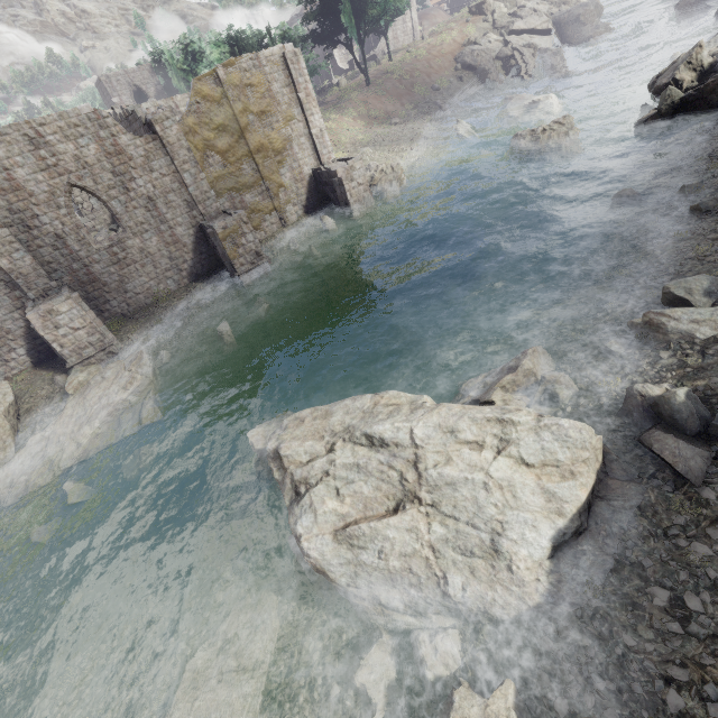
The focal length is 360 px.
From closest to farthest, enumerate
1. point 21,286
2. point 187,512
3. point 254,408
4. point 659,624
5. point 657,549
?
point 659,624
point 657,549
point 187,512
point 254,408
point 21,286

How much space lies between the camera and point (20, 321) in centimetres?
1873

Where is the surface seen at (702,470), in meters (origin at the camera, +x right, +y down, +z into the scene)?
(6.25, 2.03, 6.53)

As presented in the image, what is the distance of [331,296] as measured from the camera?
19.6m

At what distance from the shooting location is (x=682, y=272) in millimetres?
10727

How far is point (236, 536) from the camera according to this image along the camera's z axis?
1093 centimetres

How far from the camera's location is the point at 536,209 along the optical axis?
19.2 m

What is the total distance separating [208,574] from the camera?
1031 cm

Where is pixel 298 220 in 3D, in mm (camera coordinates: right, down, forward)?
(-4412, -10185, 26391)

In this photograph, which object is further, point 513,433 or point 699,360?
point 699,360

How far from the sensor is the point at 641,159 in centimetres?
1786

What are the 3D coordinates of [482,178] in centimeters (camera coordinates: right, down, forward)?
(836, -1215, 2422)

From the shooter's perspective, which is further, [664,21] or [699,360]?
[664,21]

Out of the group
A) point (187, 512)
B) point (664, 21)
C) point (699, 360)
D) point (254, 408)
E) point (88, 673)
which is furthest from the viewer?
point (664, 21)

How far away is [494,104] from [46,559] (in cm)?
4873

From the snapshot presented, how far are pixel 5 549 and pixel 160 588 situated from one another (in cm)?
731

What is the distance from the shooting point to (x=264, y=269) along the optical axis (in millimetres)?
22859

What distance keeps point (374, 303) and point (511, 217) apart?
30.0 ft

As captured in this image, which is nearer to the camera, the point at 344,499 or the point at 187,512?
the point at 344,499

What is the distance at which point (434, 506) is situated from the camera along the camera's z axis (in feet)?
23.3

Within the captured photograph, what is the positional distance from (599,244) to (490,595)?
13.9m

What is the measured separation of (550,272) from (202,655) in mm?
16886

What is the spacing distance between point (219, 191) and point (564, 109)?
90.1 ft
